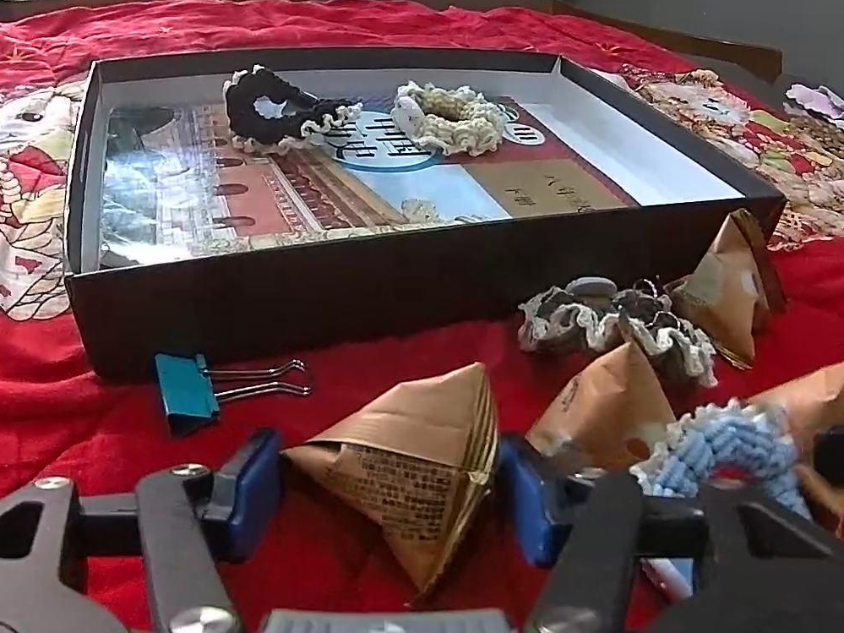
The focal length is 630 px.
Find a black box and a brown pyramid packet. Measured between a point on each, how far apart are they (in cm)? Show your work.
Black box: at (280, 301), depth ≈ 19.1 cm
Brown pyramid packet: at (412, 461), depth ≈ 13.4 cm
Gap in the image plane ≈ 5.1 cm
Depth gap = 19.1 − 13.4 = 5.7 cm
Distance = √(gap in the image plane² + depth gap²) = √(5.1² + 5.7²) = 7.6 cm
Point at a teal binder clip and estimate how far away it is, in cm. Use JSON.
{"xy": [192, 401], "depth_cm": 17.6}
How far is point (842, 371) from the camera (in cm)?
15.8
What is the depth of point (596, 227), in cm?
22.6
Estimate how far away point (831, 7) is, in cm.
84.5
